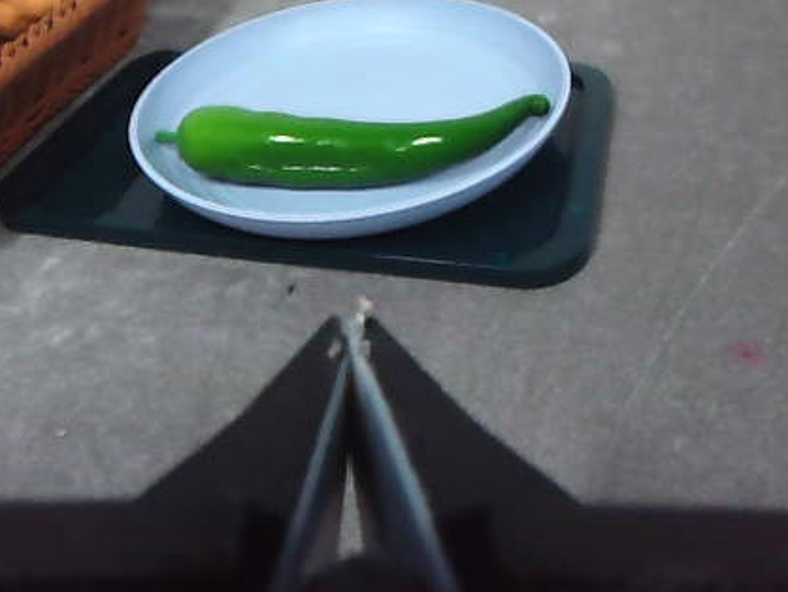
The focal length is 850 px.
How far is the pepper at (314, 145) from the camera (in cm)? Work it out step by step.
Actual size ≈ 13.8 cm
Edges: (180, 150), (502, 139)
Apparent size = √((502 - 180)² + (150 - 139)²) = 322 px
Depth = focal length · actual size / apparent size = 850 · 13.8 / 322 = 36.4 cm
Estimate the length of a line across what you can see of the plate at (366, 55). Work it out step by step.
Actual size ≈ 19.0 cm
Edges: (130, 148), (570, 85)
Apparent size = √((570 - 130)² + (148 - 85)²) = 444 px
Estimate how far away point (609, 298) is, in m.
0.300
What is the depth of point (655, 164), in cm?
36.2
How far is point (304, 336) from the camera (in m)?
0.304
